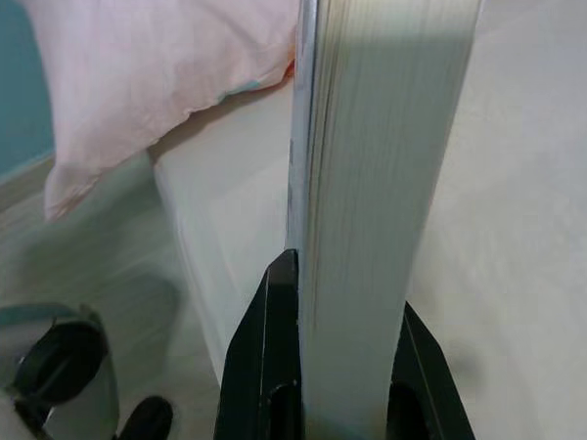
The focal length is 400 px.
(1) Which sits further from the lens, the point at <178, 81> or the point at <583, 272>?
Solution: point at <178, 81>
(2) The point at <523, 171> to the point at <583, 272>, how far? I need it in cm.
Solution: 6.4
(3) Check whether the distance from the camera to the point at <33, 269> is below 50 centimetres.
Solution: no
(4) Camera distance of the point at <558, 334>? I need it in cm.
Solution: 18.1
(5) Camera distance of the point at <523, 171>? I need it in cm.
Solution: 23.0
